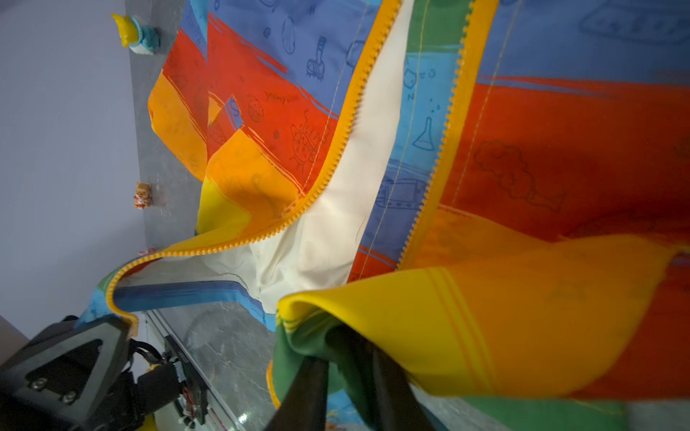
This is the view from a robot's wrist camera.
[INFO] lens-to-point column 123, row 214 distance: 60 cm
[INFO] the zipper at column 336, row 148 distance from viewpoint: 13 cm
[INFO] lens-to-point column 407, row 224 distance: 11 cm
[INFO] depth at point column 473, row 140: 9 cm
